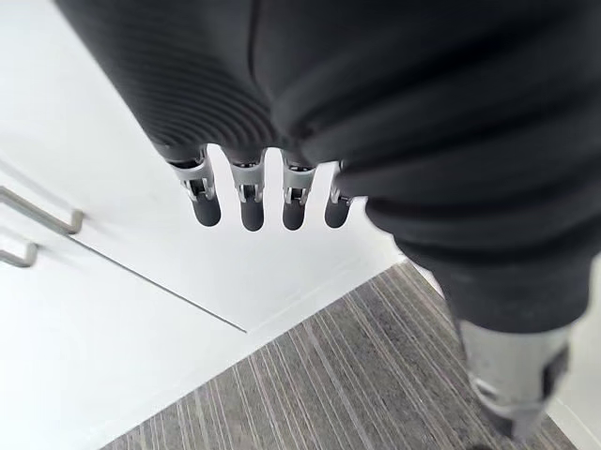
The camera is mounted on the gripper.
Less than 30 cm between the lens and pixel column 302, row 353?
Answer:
No.
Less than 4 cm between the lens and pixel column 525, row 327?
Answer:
No.
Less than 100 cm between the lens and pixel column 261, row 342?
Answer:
Yes.
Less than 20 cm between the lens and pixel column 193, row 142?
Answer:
Yes.
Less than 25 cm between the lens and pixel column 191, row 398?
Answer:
No.
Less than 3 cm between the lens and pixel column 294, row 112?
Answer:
No.
